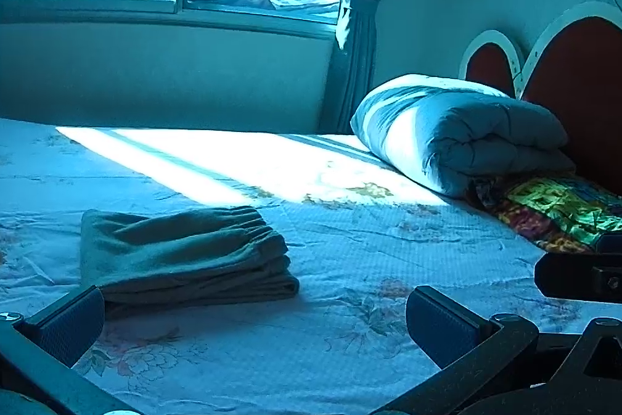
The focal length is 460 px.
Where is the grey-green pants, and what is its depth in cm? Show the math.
Pixel: (182, 253)
Opposite edges: (79, 261), (287, 256)
Size in the image = sqrt((287 - 79)**2 + (261 - 256)**2) = 208 px
True size ~ 29.5 cm
Distance from the camera = focal length * true size / size in the image = 460 * 29.5 / 208 = 65.2 cm
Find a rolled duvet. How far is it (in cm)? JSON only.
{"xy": [460, 137], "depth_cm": 111.1}
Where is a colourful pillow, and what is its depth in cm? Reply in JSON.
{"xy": [564, 209], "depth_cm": 89.4}
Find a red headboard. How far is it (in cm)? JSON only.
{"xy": [613, 97], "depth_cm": 105.8}
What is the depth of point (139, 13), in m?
1.90
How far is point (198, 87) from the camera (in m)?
2.01
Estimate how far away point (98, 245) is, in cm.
63.3
